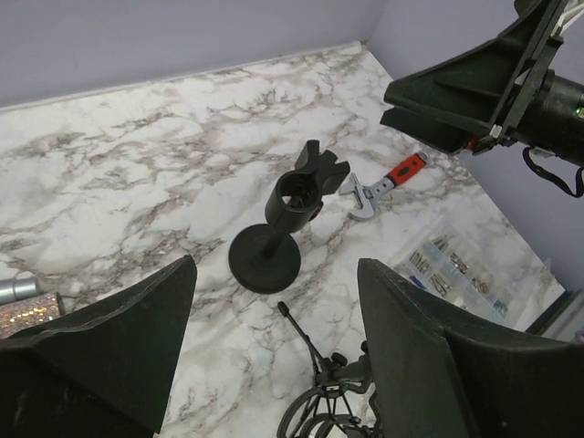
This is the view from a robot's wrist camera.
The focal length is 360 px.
the depth at the surface at 246,71 in inches? Digits only. Answer: 28.3
What's the distance from my viewpoint to the wrench seen at 383,187 in inches? Digits only. Answer: 26.3
Which sits further from the lens, the surface at 103,413 or the surface at 402,46? Answer: surface at 402,46
camera to the surface at 313,155 distance pls
Answer in inches. Digits only. Answer: 13.9
Which is at less depth: the surface at 205,390 or the surface at 404,15? Answer: surface at 205,390
Range to the surface at 20,338 in inches? Digits only. Answer: 2.7
